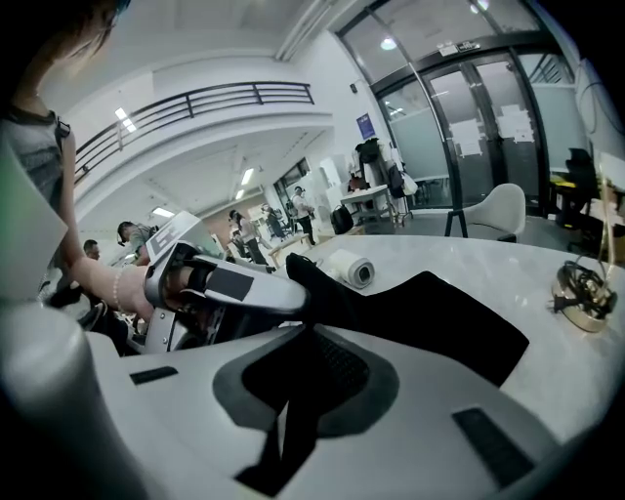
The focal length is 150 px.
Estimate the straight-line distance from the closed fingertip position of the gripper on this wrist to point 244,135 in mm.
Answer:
2873

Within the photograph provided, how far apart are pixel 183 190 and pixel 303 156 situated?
349.3cm

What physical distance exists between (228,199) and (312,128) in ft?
11.69

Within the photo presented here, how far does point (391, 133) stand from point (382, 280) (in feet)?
10.63

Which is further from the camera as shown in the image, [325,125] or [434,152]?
[325,125]

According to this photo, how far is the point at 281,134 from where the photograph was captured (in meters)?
2.39

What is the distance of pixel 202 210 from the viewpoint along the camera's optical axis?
419.7cm

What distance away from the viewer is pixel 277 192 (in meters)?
4.64

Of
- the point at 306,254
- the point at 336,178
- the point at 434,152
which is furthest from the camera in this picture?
the point at 336,178

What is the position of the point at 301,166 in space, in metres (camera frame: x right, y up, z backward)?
(-0.339, 2.808, -4.299)

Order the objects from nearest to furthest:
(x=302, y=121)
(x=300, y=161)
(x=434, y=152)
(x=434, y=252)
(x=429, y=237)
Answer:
(x=434, y=252)
(x=429, y=237)
(x=434, y=152)
(x=302, y=121)
(x=300, y=161)

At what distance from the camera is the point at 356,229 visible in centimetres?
221.3

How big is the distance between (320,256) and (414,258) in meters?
0.34

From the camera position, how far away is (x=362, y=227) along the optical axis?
224.2 cm

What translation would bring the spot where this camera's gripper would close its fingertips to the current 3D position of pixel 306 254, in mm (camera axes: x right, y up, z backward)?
(-19, 53, -569)

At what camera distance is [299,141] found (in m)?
3.40

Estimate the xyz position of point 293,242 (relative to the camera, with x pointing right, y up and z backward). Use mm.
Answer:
(-161, 102, -1279)

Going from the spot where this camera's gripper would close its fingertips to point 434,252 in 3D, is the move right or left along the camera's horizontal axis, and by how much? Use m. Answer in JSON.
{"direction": "right", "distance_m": 0.340}

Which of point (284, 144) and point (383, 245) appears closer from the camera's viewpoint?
point (383, 245)

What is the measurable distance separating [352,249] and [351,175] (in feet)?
9.17

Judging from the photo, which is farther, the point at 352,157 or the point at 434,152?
the point at 352,157

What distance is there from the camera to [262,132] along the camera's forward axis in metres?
2.02

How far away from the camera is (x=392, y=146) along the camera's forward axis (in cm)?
193.4

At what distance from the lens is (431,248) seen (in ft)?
1.17

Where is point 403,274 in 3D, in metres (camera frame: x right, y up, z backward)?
(0.219, -0.049, -0.318)

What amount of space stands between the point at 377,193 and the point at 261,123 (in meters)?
2.23
